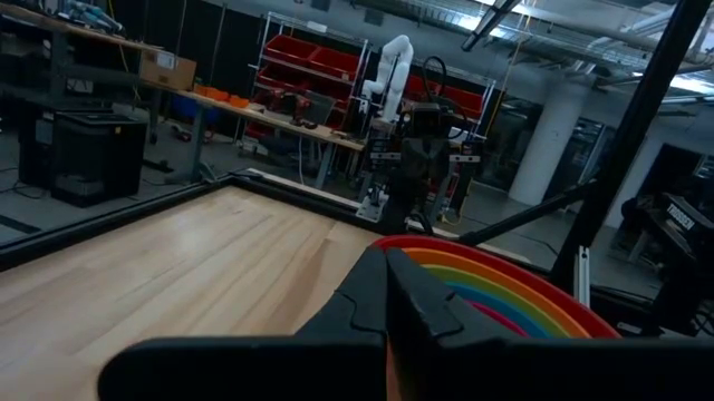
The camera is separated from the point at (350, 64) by 4.21 m.
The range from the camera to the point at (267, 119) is 2.86 m.
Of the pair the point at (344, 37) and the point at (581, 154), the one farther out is the point at (581, 154).
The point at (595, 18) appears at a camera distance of 4.05 m.
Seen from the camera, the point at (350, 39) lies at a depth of 4.47 m.
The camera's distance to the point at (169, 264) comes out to 0.45 m.
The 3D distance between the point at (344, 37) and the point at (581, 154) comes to 3.77 m.
